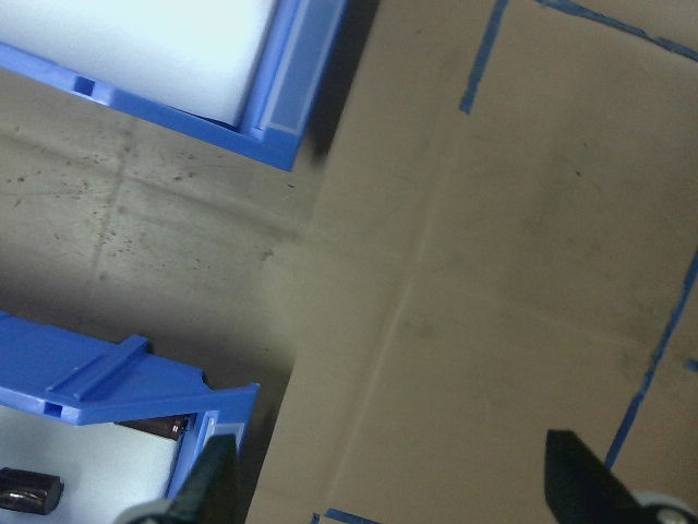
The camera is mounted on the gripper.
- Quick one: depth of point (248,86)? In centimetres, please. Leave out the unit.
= 38.6
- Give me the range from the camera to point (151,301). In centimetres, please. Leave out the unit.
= 42.9
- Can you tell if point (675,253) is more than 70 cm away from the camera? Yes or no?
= no
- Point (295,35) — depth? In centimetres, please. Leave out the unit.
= 34.5
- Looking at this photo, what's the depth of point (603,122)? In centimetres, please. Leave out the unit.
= 41.9
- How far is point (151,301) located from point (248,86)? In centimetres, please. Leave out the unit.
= 19.6
